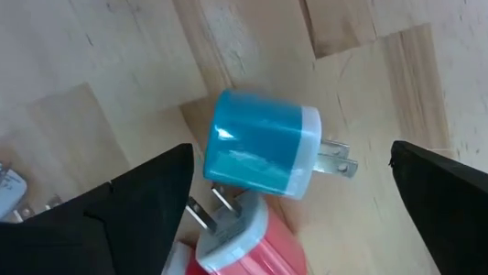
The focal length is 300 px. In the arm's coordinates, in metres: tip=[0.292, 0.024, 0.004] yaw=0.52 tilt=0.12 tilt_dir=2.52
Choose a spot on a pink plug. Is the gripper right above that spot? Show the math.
Pink plug: pixel (245, 252)
Spot straight below the gripper: (300, 160)
Error right in the picture ~ -0.020 m
Error up in the picture ~ -0.031 m
Picture right, in the arm's axes = (cos(yaw), sin(yaw)) = (cos(0.52), sin(0.52)) = (0.868, 0.497)
Picture up, in the arm's axes = (-sin(yaw), cos(yaw)) = (-0.497, 0.868)
Move = error right * picture right + error up * picture up = -0.020 * (0.868, 0.497) + (-0.031) * (-0.497, 0.868) = (-0.002, -0.037) m
Target = tip + move = (0.292, 0.024) + (-0.002, -0.037) = (0.290, -0.013) m
Distance to move = sqrt((-0.002)**2 + (-0.037)**2) = 0.037 m
Lined up (within 0.02 m)? 0.037 >= 0.02, so no
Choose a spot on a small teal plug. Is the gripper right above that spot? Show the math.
Small teal plug: pixel (258, 158)
Spot straight below the gripper: (300, 160)
Error right in the picture ~ -0.015 m
Error up in the picture ~ 0.005 m
Picture right, in the arm's axes = (cos(yaw), sin(yaw)) = (cos(0.52), sin(0.52)) = (0.868, 0.497)
Picture up, in the arm's axes = (-sin(yaw), cos(yaw)) = (-0.497, 0.868)
Move = error right * picture right + error up * picture up = -0.015 * (0.868, 0.497) + 0.005 * (-0.497, 0.868) = (-0.016, -0.003) m
Target = tip + move = (0.292, 0.024) + (-0.016, -0.003) = (0.276, 0.021) m
Distance to move = sqrt((-0.016)**2 + (-0.003)**2) = 0.016 m
Lined up (within 0.02 m)? 0.016 < 0.02, so yes
